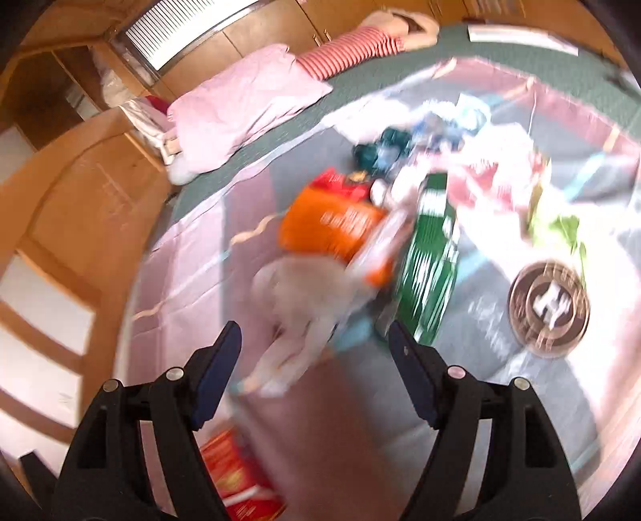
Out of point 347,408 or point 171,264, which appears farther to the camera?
point 171,264

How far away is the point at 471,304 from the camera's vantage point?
0.161m

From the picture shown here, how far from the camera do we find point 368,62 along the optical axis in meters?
0.668

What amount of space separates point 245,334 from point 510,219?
0.291m

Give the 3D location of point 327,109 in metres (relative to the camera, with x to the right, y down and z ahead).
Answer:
(0.025, -0.362, 0.513)

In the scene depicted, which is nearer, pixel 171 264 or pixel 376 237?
pixel 376 237

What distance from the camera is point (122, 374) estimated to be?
0.304 m

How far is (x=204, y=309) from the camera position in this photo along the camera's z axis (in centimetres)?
30.7

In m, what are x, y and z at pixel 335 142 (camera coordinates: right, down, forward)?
(0.031, -0.201, 0.388)

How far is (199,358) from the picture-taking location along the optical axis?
0.262 ft

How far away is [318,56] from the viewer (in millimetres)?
660

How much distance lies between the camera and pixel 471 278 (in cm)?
17.0

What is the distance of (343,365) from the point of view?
0.185 m

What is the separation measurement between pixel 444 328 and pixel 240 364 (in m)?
0.196

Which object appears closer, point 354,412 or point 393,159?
point 354,412

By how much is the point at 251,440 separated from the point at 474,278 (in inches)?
9.44

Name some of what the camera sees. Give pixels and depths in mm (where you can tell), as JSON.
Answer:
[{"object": "green packet", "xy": [431, 273], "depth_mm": 146}, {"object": "white plastic bag", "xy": [304, 313], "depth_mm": 171}, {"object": "round brown logo", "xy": [549, 306]}, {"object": "orange bag", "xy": [332, 228], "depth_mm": 213}]

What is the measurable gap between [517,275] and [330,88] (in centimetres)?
69.1
